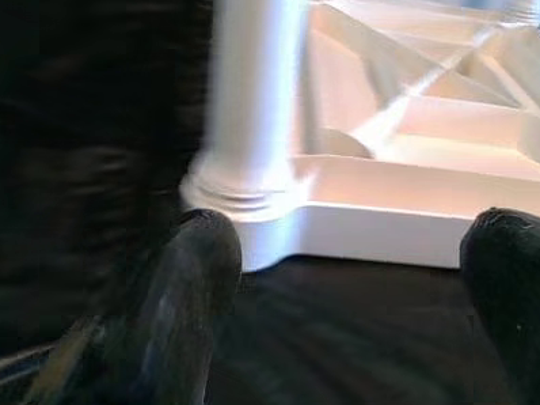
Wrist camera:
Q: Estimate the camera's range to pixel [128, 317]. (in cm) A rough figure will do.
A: 7 cm
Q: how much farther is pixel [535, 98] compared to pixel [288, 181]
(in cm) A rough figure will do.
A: 23 cm
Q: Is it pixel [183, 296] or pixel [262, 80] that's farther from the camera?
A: pixel [262, 80]
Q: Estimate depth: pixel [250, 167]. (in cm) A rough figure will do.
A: 23 cm
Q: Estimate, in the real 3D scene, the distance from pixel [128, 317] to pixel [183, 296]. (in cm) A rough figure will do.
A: 1 cm
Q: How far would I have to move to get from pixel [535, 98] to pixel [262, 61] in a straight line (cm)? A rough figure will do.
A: 36 cm
